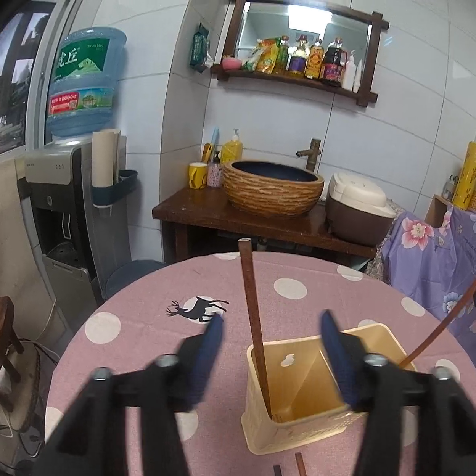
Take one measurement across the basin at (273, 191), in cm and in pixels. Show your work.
Physical size ≈ 35.2 cm
Opposite edges: (221, 184), (320, 195)
Size in pixels = sqrt((320 - 221)^2 + (195 - 184)^2) = 100 px
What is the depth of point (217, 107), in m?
0.93
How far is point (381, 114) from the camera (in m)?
0.89
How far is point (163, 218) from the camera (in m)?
0.74
